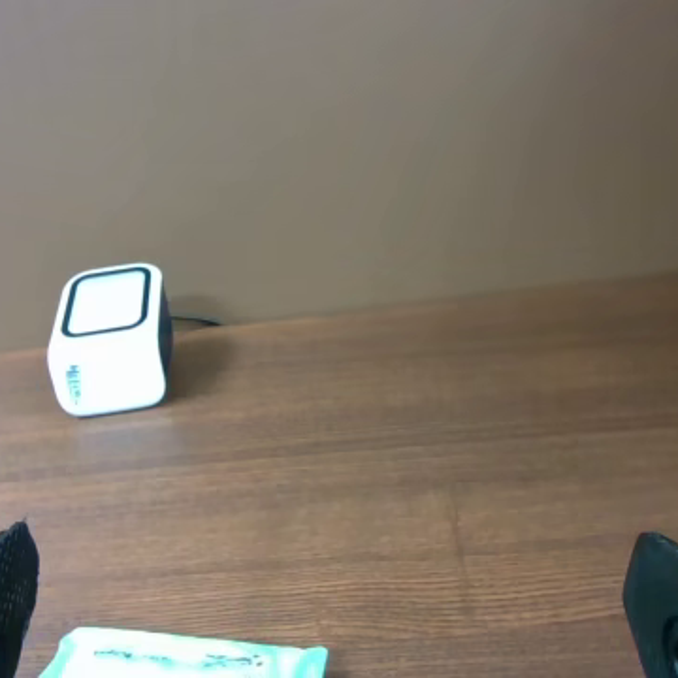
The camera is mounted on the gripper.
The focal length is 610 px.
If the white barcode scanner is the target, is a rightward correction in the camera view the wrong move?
yes
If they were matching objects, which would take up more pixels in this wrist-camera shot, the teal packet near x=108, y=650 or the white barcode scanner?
the teal packet
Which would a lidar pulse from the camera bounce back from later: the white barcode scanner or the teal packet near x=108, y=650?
the white barcode scanner
